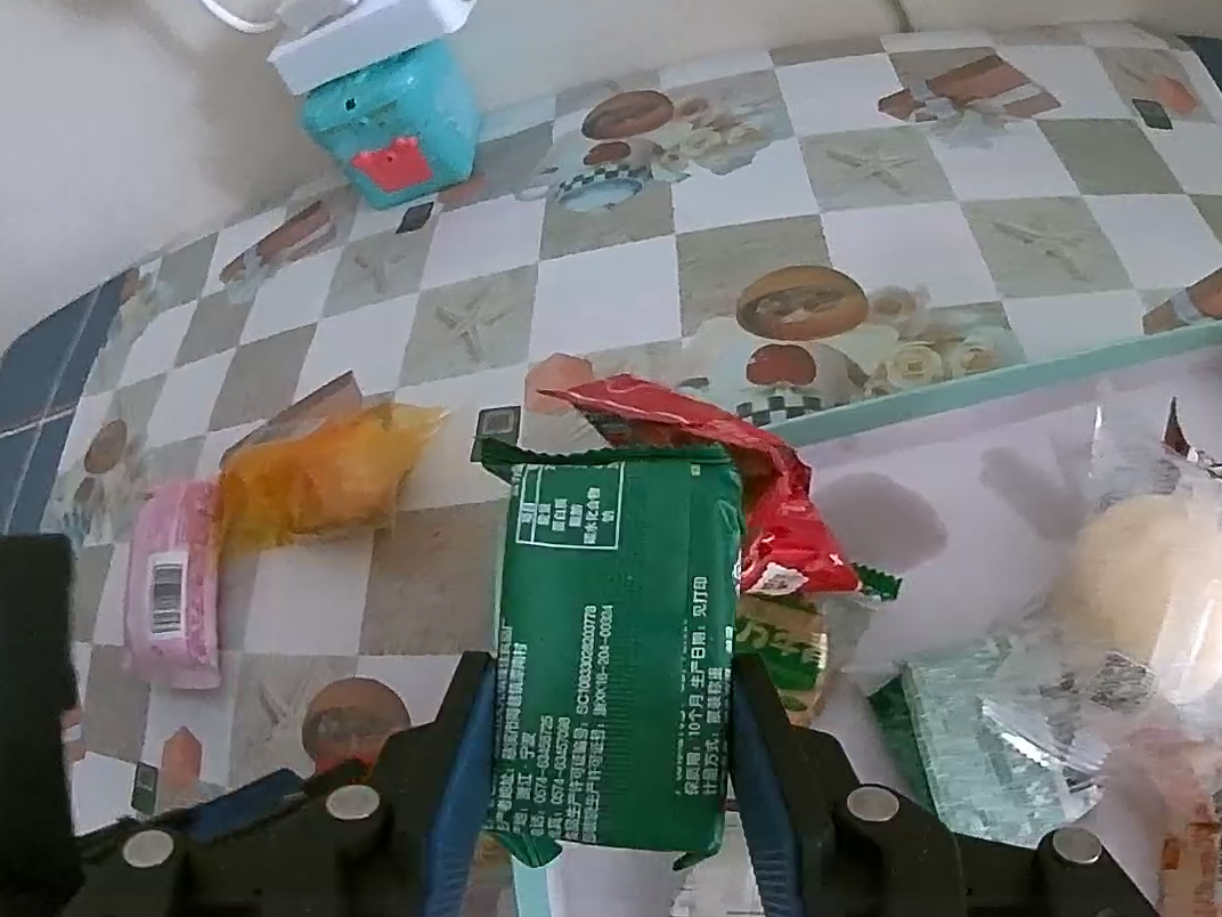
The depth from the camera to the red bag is 16cm.
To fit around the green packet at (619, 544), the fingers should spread 4cm.
